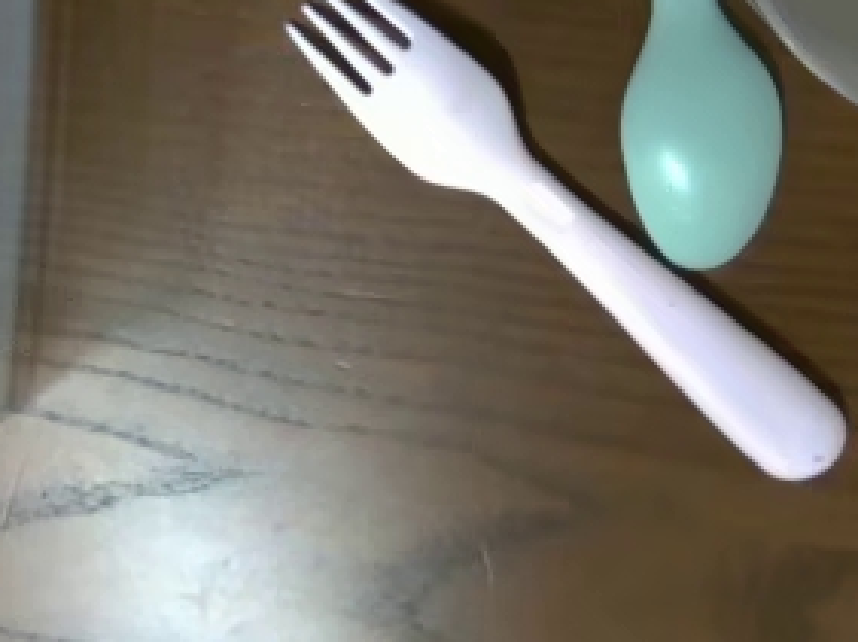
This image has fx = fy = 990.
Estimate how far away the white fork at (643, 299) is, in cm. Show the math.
Actual size ≈ 15.2 cm
Edge pixels: (332, 14), (825, 466)
Size in pixels = √((825 - 332)² + (466 - 14)²) = 669 px
Depth = focal length · actual size / size in pixels = 990 · 15.2 / 669 = 22.5 cm
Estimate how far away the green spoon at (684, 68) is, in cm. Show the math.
Actual size ≈ 2.6 cm
Edge pixels: (634, 68), (762, 68)
Size in pixels = 762 - 634 = 128 px
Depth = focal length · actual size / size in pixels = 990 · 2.6 / 128 = 20.1 cm
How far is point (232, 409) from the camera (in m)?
0.242
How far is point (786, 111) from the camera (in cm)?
21.2
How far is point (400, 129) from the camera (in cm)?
20.9
